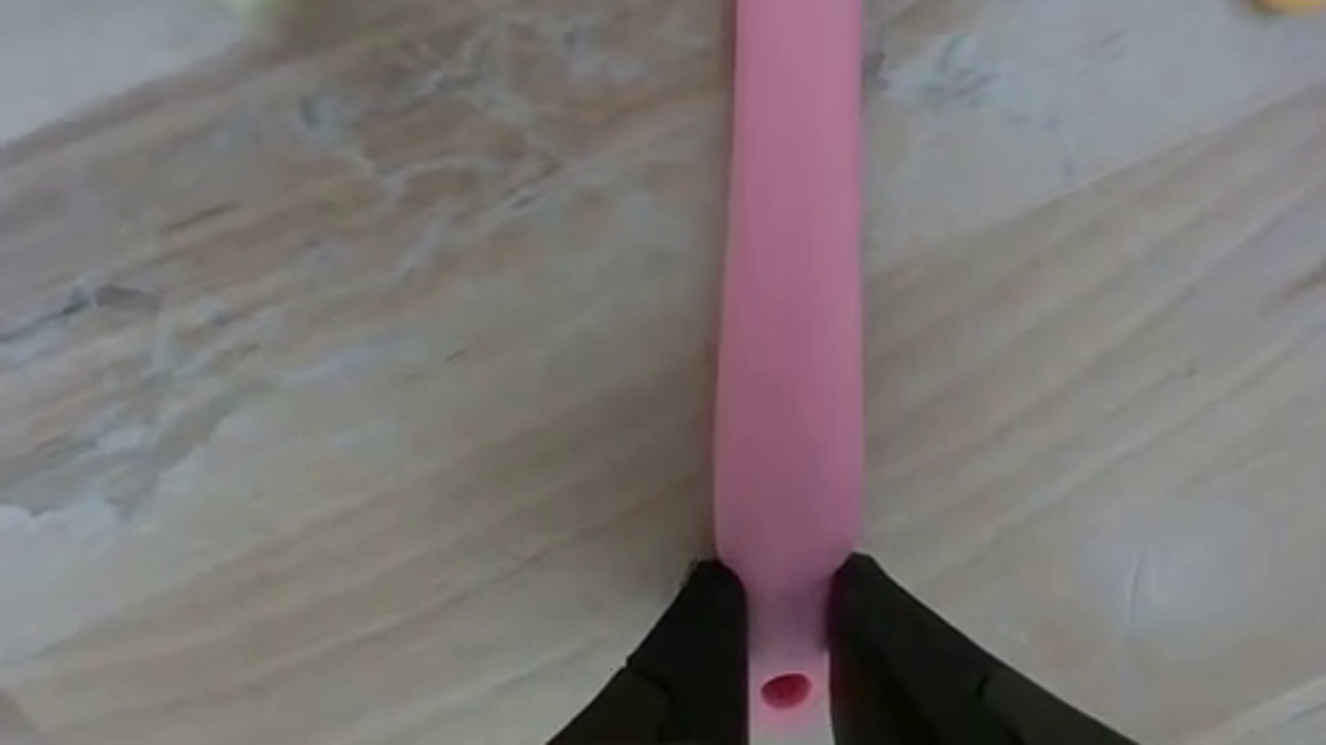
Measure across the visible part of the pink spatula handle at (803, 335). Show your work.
Physical span ≈ 1.5 cm
Edges: (722, 335), (859, 335)
Apparent span = 859 - 722 = 137 px
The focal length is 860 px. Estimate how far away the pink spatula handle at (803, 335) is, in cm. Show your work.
Distance from the camera = focal length * physical span / apparent span = 860 * 1.5 / 137 = 9.4 cm
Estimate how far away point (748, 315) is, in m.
0.087
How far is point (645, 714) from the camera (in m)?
0.067
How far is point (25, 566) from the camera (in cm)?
8.4
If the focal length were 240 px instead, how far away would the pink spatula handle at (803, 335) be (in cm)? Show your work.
Distance from the camera = focal length * physical span / apparent span = 240 * 1.5 / 137 = 2.6 cm
